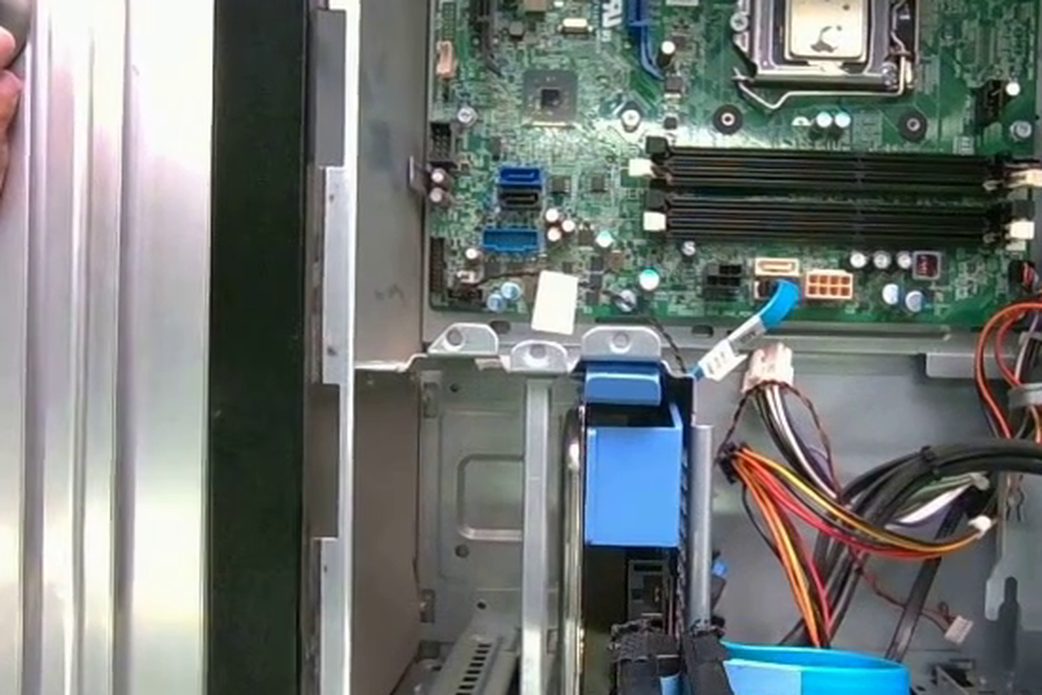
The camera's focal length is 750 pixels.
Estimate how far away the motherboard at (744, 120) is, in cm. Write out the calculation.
Physical size ~ 24.8 cm
Edge pixels: (431, 120), (1035, 120)
Size in the image = 1035 - 431 = 604 px
Depth = focal length * physical size / size in the image = 750 * 24.8 / 604 = 30.8 cm
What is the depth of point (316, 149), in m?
0.154
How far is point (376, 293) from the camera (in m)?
0.254
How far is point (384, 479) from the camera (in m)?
0.268
